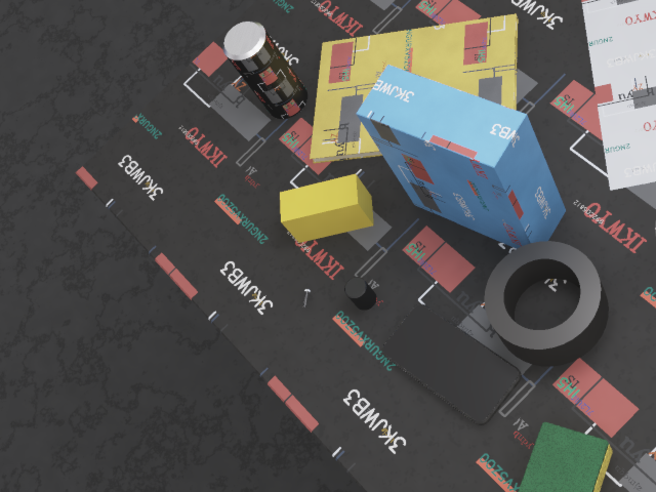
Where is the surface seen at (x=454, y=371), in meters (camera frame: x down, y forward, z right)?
(0.127, 1.161, 0.128)

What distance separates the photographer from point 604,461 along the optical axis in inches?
41.47

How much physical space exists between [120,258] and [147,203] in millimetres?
867

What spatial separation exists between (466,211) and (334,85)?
27.8 centimetres

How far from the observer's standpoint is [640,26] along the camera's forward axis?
4.162 feet

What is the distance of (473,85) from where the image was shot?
4.271 feet

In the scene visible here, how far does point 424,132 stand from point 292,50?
0.41 metres

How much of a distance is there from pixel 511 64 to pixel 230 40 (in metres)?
0.32

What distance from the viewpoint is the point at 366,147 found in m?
1.32

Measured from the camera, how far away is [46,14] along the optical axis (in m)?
2.65

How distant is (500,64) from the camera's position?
51.22 inches

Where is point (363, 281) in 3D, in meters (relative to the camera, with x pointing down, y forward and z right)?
(0.037, 1.215, 0.037)

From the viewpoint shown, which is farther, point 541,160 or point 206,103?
point 206,103

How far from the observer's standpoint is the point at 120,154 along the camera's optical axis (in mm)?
1466

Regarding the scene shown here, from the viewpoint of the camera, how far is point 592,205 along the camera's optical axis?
1.20 metres

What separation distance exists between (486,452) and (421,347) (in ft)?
0.43

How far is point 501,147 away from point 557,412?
0.27m

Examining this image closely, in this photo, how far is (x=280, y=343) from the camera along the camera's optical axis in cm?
126.0

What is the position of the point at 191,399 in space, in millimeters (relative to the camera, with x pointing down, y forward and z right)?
(272, 2061, -243)
